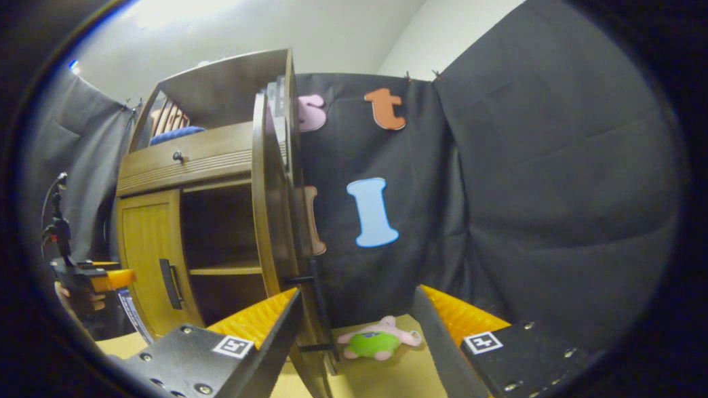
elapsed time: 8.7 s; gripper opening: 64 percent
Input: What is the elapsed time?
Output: The elapsed time is 8.7 s.
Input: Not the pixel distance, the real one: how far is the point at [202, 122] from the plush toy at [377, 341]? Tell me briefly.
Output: approx 47.0 inches
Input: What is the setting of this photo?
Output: It is an indoor space with dark cloth hung along the walls.
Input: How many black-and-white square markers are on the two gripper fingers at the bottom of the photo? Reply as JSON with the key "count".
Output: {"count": 2}
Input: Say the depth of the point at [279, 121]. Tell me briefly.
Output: The point at [279, 121] sits about 17.8 inches away.
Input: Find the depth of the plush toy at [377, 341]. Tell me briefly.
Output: Depth: 16.3 inches.
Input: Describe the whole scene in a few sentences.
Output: A wooden cabinet with an open compartment stands on the left, in front of dark cloth hung over the walls. Colourful letter-like shapes are on the cloth, and a pink and green soft toy lies at the bottom. Two dark gripper fingers with orange pads reach in from the lower edge.
